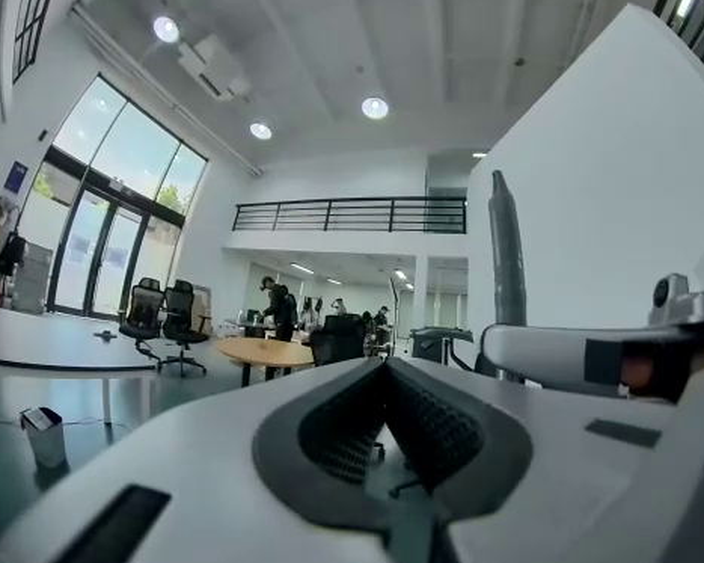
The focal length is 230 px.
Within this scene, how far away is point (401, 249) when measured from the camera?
444.3 cm

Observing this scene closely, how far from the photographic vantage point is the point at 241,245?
19.588ft

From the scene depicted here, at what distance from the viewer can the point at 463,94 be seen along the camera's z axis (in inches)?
150.50

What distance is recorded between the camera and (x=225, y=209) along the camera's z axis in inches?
240.96

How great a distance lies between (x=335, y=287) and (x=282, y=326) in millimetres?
4962

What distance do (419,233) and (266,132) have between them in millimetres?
4504

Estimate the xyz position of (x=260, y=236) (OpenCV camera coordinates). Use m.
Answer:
(-2.438, -1.139, 5.795)

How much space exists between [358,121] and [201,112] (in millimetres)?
4161

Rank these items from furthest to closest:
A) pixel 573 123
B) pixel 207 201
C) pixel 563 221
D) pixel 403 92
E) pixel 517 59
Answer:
pixel 207 201 > pixel 403 92 > pixel 517 59 > pixel 563 221 > pixel 573 123

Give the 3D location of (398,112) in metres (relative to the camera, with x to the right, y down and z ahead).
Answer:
(1.119, -4.364, 4.818)

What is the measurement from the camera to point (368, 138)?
16.737 ft

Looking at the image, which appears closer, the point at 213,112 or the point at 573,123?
the point at 573,123

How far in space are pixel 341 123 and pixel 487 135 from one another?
391.4 cm

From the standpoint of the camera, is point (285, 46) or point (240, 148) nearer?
point (285, 46)

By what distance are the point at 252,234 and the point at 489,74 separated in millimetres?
7023

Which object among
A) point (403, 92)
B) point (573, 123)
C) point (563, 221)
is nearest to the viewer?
point (573, 123)

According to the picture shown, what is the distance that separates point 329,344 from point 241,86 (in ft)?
17.759

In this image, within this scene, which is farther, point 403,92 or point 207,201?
point 207,201

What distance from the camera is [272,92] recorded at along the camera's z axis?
4.470 meters

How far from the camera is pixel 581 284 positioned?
659 mm

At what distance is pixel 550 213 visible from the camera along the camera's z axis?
888mm

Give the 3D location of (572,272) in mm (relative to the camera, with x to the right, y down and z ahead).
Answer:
(943, -5, 723)

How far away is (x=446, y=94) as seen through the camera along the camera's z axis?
3.937 metres
